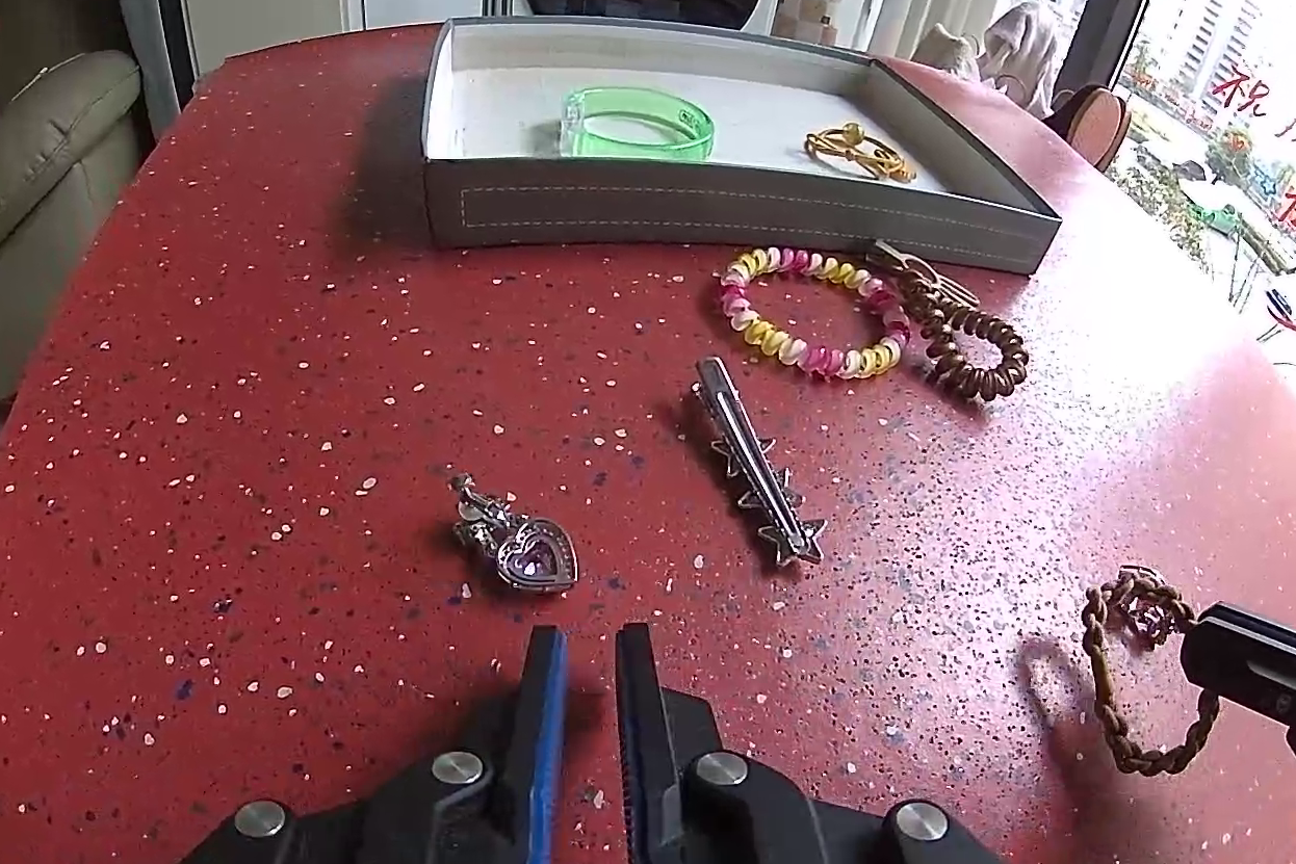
Ignore everything else; how wide is the silver heart pendant seen at (533, 553)? Report lengths in mm. Leave out the unit. 16
Can you estimate how far the grey tray seen at (730, 212) is from the silver star hair clip seen at (755, 476)? Report lengths in mm. Leave out the unit. 115
Which is at less depth: the silver heart pendant seen at (533, 553) or the grey tray seen at (730, 212)? silver heart pendant
